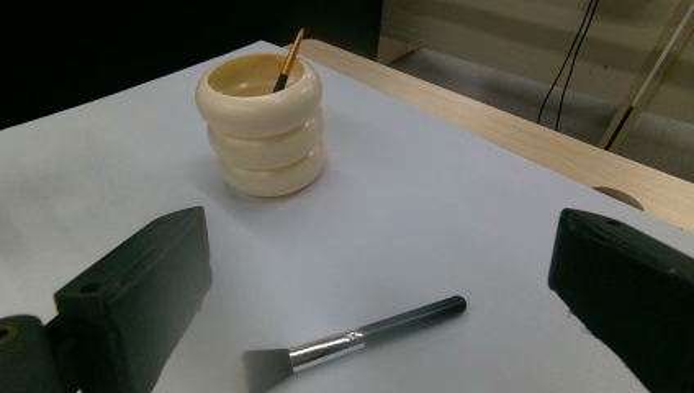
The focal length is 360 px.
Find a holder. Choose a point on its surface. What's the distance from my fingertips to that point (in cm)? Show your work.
Where the fingertips would meet: at (374, 216), depth ~ 11.2 cm
Holder: at (261, 123), depth ~ 26.3 cm
Ahead = object depth - fingertip depth = 26.3 - 11.2 = 15.1 cm
Right of the fingertips ~ -7.2 cm
Down from the fingertips ~ -6.0 cm
Distance = sqrt(ahead**2 + right**2 + down**2) = sqrt(15.1**2 + (-7.2)**2 + (-6.0)**2) = 17.8 cm
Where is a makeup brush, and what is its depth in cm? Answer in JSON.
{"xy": [360, 338], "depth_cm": 21.9}
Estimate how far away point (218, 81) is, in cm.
29.5
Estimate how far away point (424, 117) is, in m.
0.41
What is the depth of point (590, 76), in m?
1.21
